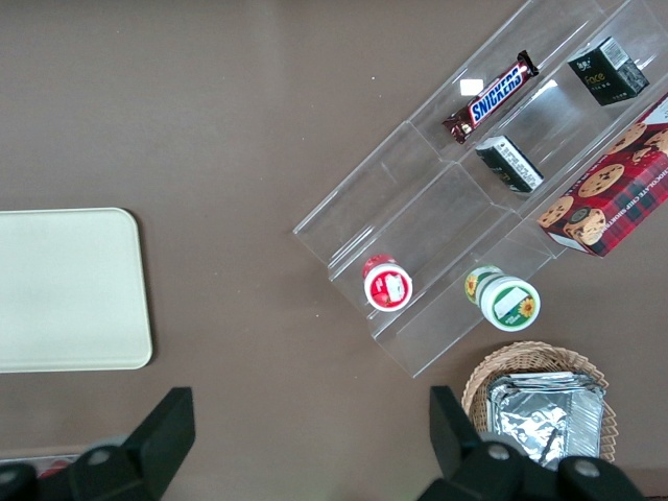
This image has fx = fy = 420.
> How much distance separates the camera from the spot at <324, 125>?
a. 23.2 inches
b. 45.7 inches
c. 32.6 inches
a
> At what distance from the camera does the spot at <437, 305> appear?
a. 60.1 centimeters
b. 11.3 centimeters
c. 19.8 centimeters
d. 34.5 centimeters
a
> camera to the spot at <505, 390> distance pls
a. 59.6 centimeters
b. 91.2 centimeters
a
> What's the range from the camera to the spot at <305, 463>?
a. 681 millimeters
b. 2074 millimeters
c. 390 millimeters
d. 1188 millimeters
a
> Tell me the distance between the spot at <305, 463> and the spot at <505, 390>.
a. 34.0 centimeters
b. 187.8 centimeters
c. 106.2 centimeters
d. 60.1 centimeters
a
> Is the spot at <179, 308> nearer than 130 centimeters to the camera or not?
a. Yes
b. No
a
